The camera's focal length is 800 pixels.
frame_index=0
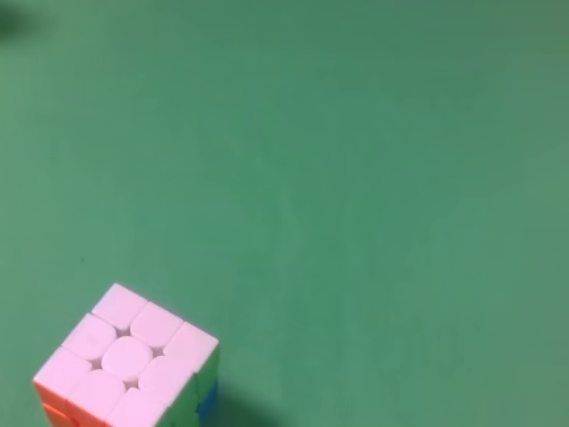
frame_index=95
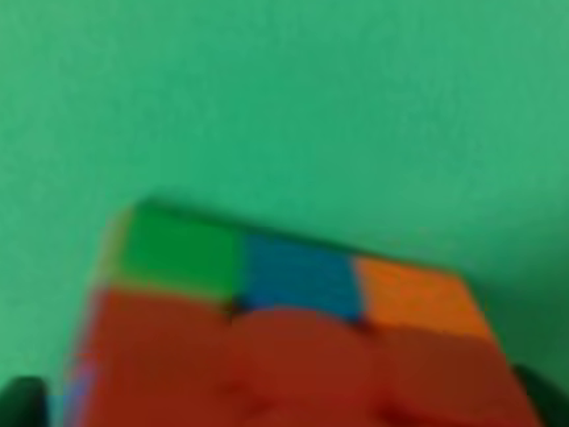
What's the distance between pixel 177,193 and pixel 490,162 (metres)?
0.046 m
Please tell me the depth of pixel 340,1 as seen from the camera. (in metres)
0.109 m
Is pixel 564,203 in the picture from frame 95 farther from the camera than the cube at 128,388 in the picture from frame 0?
No
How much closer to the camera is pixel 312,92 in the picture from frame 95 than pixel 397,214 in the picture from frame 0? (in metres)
0.355 m
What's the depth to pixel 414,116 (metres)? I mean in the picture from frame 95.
0.117 m
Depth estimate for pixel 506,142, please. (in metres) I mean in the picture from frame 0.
0.514 m
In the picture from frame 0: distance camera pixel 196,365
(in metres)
0.337 m
